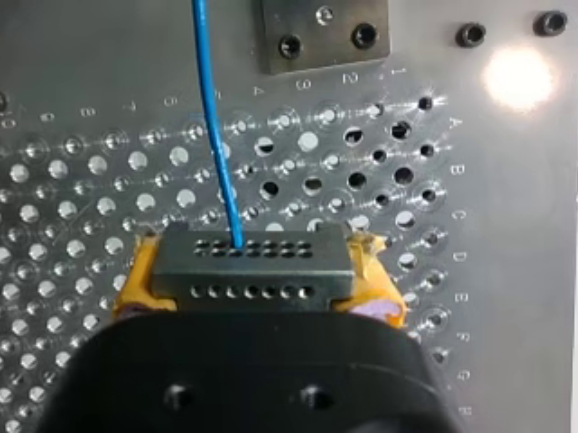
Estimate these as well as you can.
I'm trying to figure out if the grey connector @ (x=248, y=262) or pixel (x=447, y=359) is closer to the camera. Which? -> The grey connector @ (x=248, y=262).
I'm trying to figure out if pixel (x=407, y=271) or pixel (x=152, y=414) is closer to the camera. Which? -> Pixel (x=152, y=414).
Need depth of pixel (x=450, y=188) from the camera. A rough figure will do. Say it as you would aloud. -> Twenty-seven centimetres.
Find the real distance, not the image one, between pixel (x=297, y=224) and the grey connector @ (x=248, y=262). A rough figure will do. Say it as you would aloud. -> Fifteen centimetres.
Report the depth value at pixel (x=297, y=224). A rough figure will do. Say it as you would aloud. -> Twenty-six centimetres.
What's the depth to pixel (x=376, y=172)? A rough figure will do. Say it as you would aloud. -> Twenty-six centimetres.
